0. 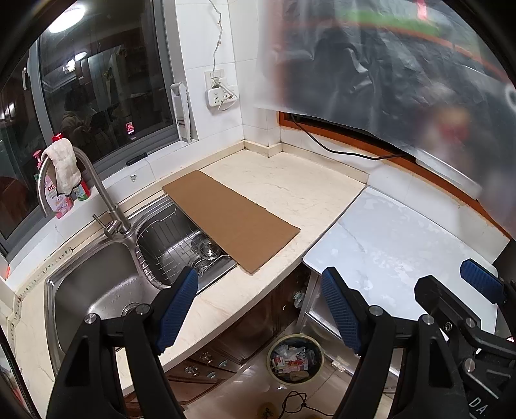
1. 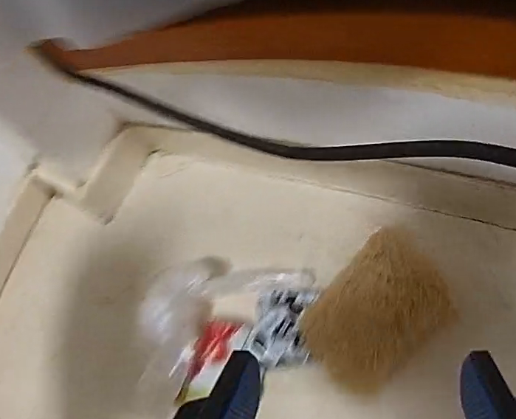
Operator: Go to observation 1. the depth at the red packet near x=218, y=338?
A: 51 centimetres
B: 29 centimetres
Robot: B
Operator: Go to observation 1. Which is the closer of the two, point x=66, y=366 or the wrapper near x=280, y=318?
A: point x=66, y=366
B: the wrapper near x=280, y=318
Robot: B
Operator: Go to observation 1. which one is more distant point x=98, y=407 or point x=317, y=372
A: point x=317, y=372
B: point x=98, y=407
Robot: B
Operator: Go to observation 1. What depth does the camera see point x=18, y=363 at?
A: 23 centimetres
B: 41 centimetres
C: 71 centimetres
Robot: B
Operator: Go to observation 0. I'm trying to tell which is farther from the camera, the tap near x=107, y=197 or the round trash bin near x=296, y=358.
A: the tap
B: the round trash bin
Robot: B
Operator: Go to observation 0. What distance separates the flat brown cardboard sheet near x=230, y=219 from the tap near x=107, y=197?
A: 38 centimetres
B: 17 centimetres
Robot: A
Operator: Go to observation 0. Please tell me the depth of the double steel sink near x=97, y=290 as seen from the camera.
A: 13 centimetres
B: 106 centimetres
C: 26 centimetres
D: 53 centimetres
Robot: D
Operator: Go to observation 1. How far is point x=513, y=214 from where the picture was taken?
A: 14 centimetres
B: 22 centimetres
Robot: B
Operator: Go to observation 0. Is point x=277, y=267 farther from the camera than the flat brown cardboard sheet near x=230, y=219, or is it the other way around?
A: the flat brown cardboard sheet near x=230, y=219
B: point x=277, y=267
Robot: A
